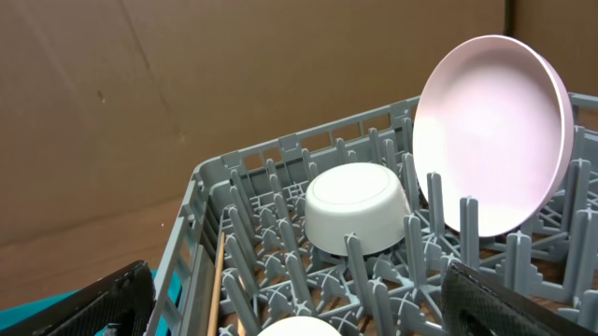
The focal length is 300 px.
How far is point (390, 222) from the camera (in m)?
0.279
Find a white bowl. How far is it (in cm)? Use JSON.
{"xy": [356, 200], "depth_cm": 28.4}
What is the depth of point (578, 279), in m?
0.236
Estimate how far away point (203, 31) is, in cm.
51.1
